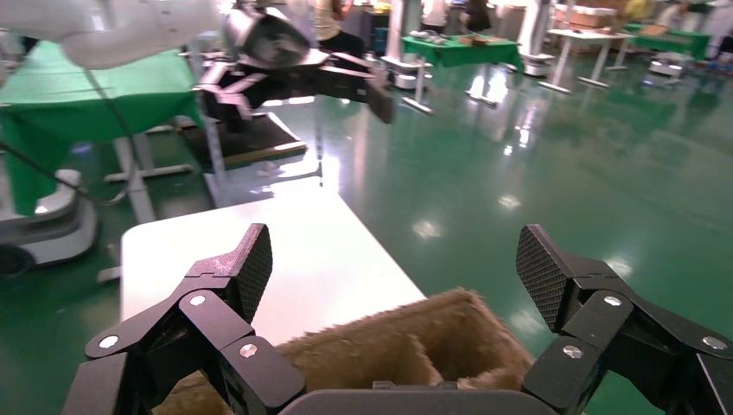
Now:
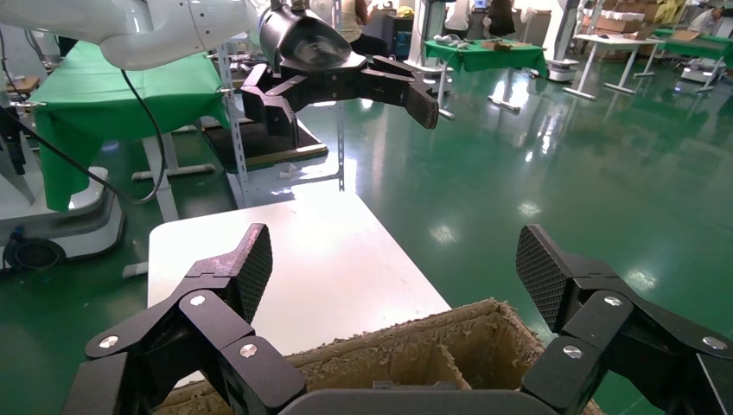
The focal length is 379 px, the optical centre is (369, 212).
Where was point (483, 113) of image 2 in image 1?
[462, 108]
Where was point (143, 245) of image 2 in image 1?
[117, 248]
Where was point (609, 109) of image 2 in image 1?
[584, 102]
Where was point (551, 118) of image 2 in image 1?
[529, 112]
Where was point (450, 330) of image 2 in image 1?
[421, 320]
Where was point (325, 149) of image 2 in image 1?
[304, 146]
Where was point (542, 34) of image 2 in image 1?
[517, 29]
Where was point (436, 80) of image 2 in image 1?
[415, 76]
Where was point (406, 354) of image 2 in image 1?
[378, 346]
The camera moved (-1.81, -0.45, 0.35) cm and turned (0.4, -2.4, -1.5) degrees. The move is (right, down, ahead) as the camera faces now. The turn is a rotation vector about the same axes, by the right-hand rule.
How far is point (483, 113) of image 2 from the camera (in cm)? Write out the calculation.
Same point in image 1: (462, 108)
Lens distortion: small
Without the rotation = (462, 108) rotated by (-0.4, 2.4, 1.5) degrees = (482, 112)
Disparity in x = 482 - 483 = -1 px, too small to triangulate
Depth ~ 398.8 cm
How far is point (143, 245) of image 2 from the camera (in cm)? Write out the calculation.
Same point in image 1: (117, 248)
Lens distortion: small
Without the rotation = (117, 248) rotated by (-0.4, 2.4, 1.5) degrees = (138, 243)
Disparity in x = 138 - 143 = -5 px, too small to triangulate
Depth ~ 193.2 cm
